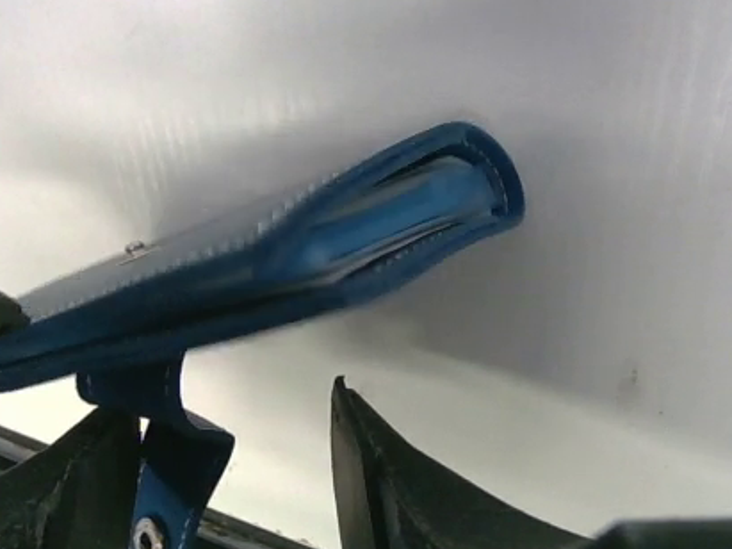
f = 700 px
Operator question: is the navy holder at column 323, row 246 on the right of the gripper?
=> yes
